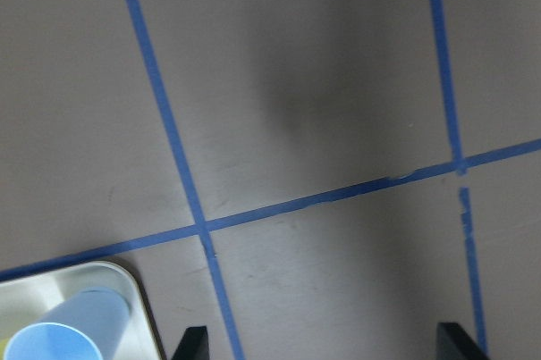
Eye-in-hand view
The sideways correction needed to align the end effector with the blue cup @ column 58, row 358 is 0.206 metres to the left.
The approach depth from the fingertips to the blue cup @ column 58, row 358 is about 0.172 metres.
